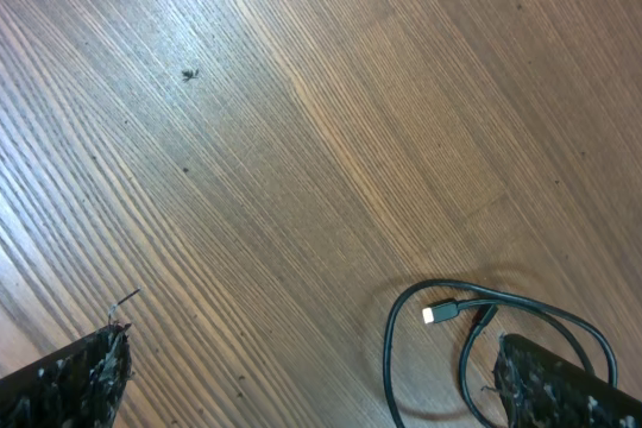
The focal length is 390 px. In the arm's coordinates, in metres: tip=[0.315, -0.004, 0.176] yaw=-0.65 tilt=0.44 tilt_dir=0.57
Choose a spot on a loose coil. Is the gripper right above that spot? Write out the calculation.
Loose coil: pixel (388, 341)
Spot straight below the gripper: (275, 250)
Gap right in the image ≈ 0.087 m
Gap up in the image ≈ -0.073 m
Image right, in the arm's axes = (cos(yaw), sin(yaw)) = (cos(-0.65), sin(-0.65)) = (0.796, -0.605)
Image up, in the arm's axes = (-sin(yaw), cos(yaw)) = (0.605, 0.796)
Move = gap right × image right + gap up × image up = 0.087 × (0.796, -0.605) + (-0.073) × (0.605, 0.796) = (0.025, -0.111) m
Goal = tip + move = (0.315, -0.004) + (0.025, -0.111) = (0.340, -0.115) m
Length of the move = √(0.025² + (-0.111)²) = 0.114 m
Lined up (within 0.02 m)? 0.114 ≥ 0.02, so no
